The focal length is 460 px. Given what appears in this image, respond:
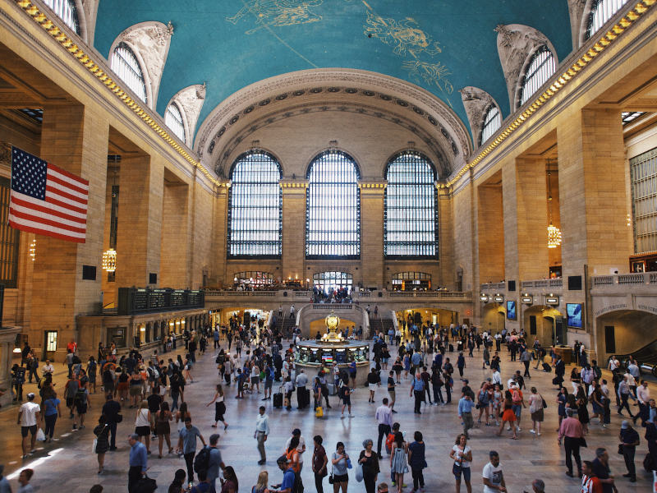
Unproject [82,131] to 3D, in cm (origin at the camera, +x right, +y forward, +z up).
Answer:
(-1077, 2003, 501)

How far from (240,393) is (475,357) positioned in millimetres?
13503

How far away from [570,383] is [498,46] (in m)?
19.8

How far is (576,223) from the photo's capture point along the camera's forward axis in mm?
20922

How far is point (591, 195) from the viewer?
66.4 ft

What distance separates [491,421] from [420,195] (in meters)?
34.6

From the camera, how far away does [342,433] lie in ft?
33.4

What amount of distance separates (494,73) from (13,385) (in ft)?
95.3

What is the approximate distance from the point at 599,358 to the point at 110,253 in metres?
24.3

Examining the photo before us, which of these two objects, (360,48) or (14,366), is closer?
(14,366)

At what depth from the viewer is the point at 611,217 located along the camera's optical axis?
2016 cm

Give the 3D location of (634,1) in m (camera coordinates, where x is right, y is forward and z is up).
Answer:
(10.83, 16.20, 8.68)

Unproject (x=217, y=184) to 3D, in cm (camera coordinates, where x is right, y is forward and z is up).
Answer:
(-1036, 4259, 577)

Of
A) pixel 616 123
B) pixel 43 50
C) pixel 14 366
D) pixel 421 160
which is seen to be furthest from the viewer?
pixel 421 160

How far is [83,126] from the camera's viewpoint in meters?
20.1

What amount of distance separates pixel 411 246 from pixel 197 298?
21508mm

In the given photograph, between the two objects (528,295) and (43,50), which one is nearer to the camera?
(43,50)

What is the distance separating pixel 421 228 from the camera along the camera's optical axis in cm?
4412

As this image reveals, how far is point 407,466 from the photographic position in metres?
7.33

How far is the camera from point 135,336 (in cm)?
2044

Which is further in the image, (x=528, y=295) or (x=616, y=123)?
(x=528, y=295)

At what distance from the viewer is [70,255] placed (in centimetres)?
1947

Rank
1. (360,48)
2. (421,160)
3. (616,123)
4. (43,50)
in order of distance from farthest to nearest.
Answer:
(421,160), (360,48), (616,123), (43,50)
